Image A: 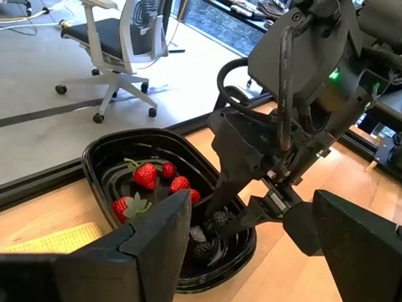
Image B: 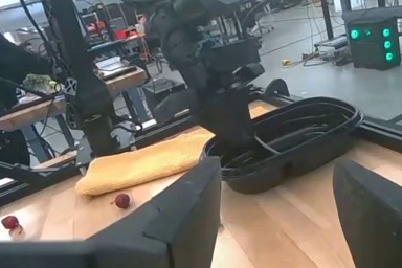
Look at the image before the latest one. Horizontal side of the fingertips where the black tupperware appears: left
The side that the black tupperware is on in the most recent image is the right.
